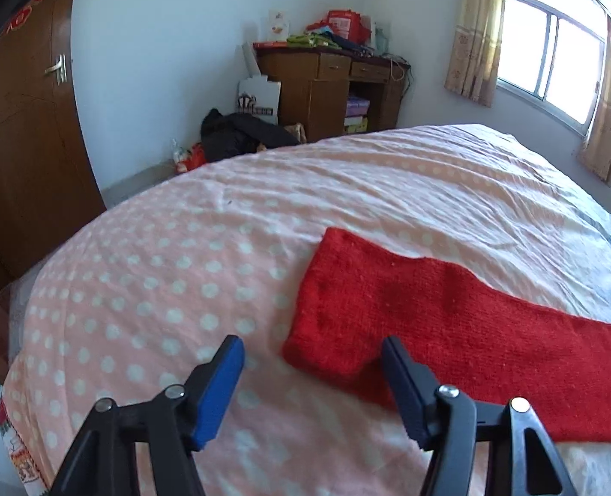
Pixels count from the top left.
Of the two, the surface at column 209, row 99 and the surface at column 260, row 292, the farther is the surface at column 209, row 99.
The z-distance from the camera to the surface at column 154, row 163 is 1.357 metres.
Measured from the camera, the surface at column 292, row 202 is 0.203 metres away.
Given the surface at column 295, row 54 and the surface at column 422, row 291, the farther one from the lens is the surface at column 295, row 54.
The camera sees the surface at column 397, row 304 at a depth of 0.127 metres.
